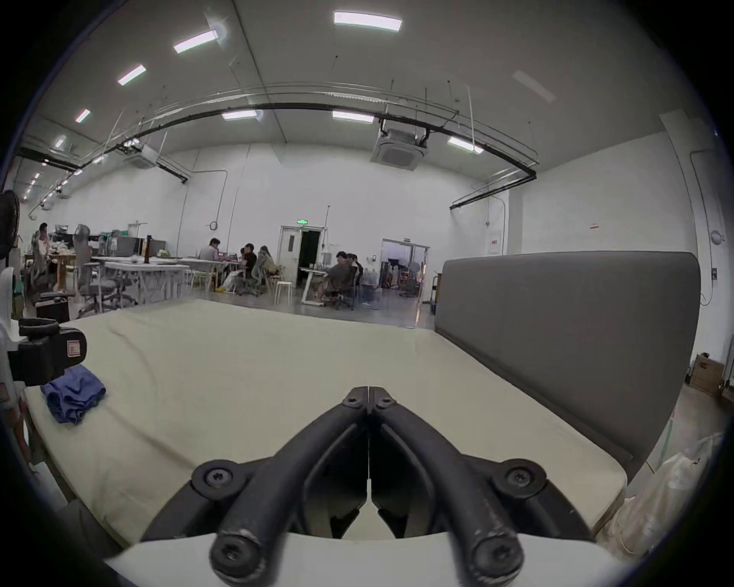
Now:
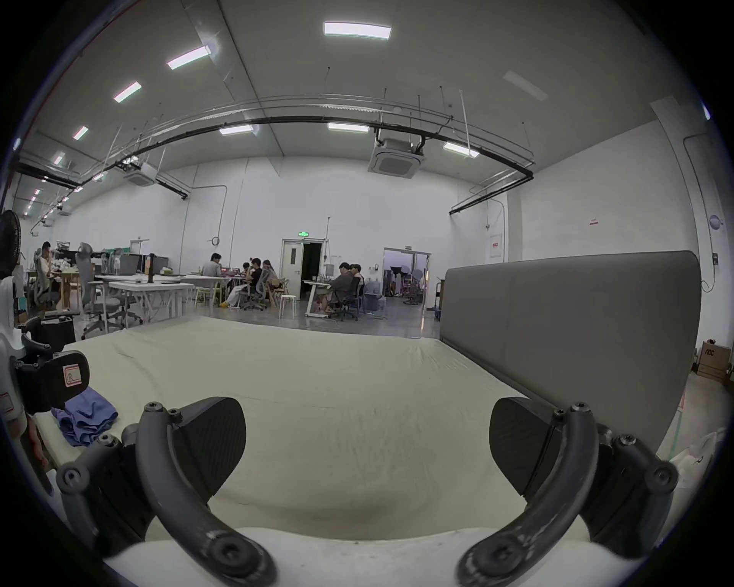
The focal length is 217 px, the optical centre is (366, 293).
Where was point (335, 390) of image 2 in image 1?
[328, 373]
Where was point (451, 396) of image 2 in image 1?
[444, 385]
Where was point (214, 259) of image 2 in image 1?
[212, 244]
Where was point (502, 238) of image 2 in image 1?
[502, 236]
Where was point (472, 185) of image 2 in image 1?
[474, 181]
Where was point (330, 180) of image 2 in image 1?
[332, 169]
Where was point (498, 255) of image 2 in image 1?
[496, 252]
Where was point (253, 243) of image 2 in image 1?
[251, 229]
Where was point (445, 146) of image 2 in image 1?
[449, 140]
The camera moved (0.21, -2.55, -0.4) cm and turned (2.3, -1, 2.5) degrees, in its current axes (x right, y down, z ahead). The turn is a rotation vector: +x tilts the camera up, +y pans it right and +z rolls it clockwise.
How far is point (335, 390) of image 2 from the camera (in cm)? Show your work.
Same point in image 1: (328, 373)
Lens distortion: small
Corrected for the turn = (328, 373) rotated by (-2.3, 1, -2.5) degrees = (335, 384)
Shift in y = 384 - 390 = -6 px, too small to triangulate
Estimated depth ≈ 66.9 cm
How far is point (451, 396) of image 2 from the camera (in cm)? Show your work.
Same point in image 1: (444, 385)
Lens distortion: too large to triangulate
Estimated depth ≈ 65.6 cm
